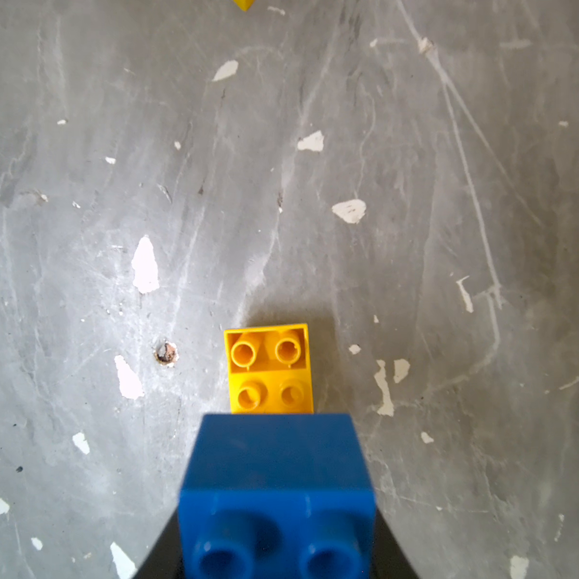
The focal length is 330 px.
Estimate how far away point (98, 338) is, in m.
0.148
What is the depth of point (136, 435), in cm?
15.2
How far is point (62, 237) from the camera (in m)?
0.145
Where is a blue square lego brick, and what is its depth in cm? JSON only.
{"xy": [278, 499], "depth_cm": 5.7}
